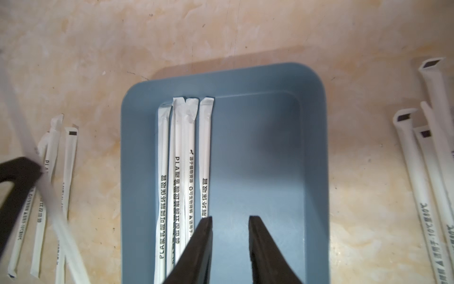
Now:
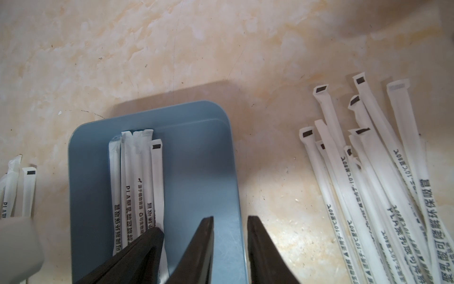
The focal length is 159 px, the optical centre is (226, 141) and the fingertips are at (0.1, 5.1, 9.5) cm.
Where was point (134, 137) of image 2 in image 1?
[187, 105]
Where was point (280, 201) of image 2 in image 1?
[356, 192]
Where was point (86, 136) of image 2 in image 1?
[137, 98]
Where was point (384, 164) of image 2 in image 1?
out of view
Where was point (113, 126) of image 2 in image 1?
[164, 90]
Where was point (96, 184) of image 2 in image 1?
[143, 150]
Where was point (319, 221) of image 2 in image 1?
[403, 221]
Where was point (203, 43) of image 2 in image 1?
[276, 1]
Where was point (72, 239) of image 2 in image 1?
[121, 204]
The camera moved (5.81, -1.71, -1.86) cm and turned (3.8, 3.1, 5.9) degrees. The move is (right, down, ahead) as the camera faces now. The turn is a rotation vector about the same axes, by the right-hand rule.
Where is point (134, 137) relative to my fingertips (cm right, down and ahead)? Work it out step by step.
Same point in image 1: (187, 105)
Lens distortion: small
With the camera's turn undone = (187, 105) rotated by (-3.8, -3.1, -5.9) degrees = (175, 120)
Disparity in x = 175 - 134 = 41 px
Pixels from centre = 175 - 226 = -51 px
Depth = (focal length * move right - pixels from centre * move ahead) / disparity = (159 * 5.81 - (-51) * (-1.86)) / 41 = (923.79 - 94.86) / 41 = 828.93 / 41 = 20.2 cm
Right of the camera = (x - centre x) * depth / focal length = (134 - 226) * 20.2 / 159 = -11.7 cm
Down from the camera = (y - centre y) * depth / focal length = (137 - 141) * 20.2 / 159 = -0.5 cm
From the fingertips = (right, down, depth) - fingertips = (-11.7, -0.5, 20.2) - (0.1, 5.1, 9.5) = (-11.8, -5.6, 10.7) cm
Between the fingers? no
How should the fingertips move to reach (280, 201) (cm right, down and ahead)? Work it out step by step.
Same point in image 1: (356, 192)
Lens distortion: small
With the camera's turn undone = (356, 192) rotated by (-3.8, -3.1, -5.9) degrees = (350, 188)
Disparity in x = 350 - 280 = 70 px
Pixels from centre = 350 - 226 = 124 px
Depth = (focal length * move right - pixels from centre * move ahead) / disparity = (159 * 5.81 - 124 * (-1.86)) / 70 = (923.79 - (-230.64)) / 70 = 1154.43 / 70 = 16.5 cm
Right of the camera ~ 5.7 cm
Down from the camera ~ 5.9 cm
From the fingertips = (right, down, depth) - fingertips = (5.7, 5.9, 16.5) - (0.1, 5.1, 9.5) = (5.6, 0.8, 7.0) cm
Between the fingers? no
